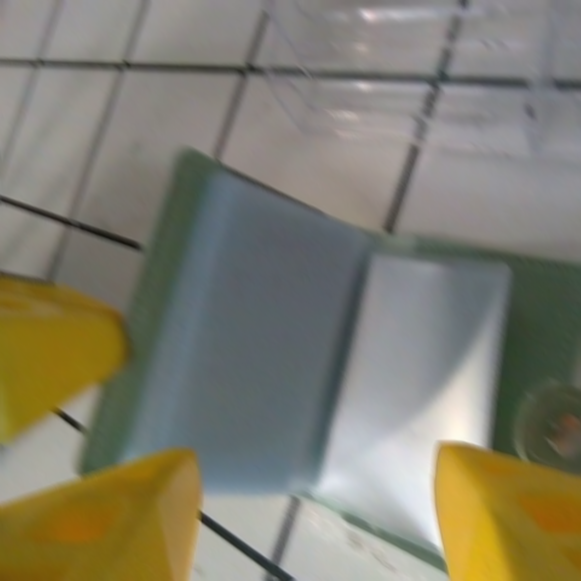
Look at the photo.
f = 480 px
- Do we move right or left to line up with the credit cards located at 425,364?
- Looks like right.
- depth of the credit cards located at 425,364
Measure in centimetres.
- The depth is 16.0 centimetres.
